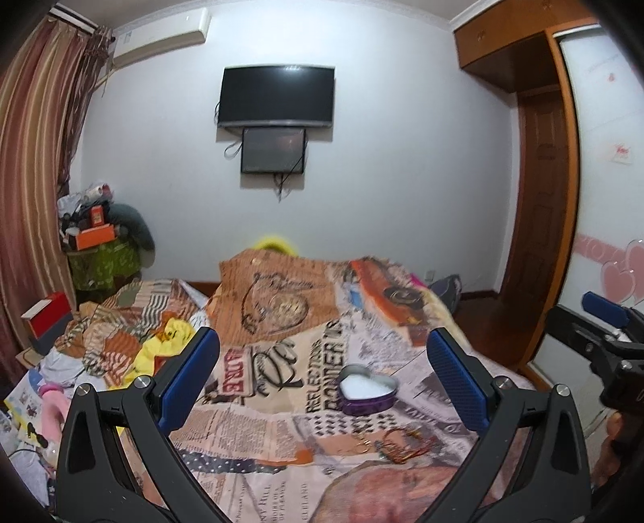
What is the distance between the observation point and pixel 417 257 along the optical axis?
1.81 metres

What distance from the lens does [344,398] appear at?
313 mm

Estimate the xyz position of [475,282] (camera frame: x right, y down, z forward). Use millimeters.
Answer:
(1426, 215, 1981)

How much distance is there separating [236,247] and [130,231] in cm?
77.7

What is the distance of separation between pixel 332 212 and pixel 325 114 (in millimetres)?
655

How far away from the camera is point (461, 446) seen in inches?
7.97

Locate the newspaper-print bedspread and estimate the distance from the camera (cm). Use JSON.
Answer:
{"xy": [282, 406], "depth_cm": 34.1}

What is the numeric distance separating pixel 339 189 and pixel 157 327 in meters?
1.31

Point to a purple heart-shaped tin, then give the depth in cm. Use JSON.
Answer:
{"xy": [367, 389], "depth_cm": 34.9}

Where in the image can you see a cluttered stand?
[101,258]

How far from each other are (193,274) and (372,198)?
1371mm

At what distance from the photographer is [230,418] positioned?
284 mm

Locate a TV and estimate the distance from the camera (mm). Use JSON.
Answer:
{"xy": [278, 97], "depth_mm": 1277}

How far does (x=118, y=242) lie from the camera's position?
118.9 centimetres

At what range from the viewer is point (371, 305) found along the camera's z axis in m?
0.81

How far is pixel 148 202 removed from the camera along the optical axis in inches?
55.22

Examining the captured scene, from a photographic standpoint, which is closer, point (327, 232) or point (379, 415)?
point (379, 415)

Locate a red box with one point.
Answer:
(48, 318)

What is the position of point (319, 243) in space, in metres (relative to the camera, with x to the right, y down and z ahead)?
(-0.020, -0.103, 1.677)

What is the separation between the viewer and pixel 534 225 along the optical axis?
148.0 centimetres

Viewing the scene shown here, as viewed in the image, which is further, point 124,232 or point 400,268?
point 124,232
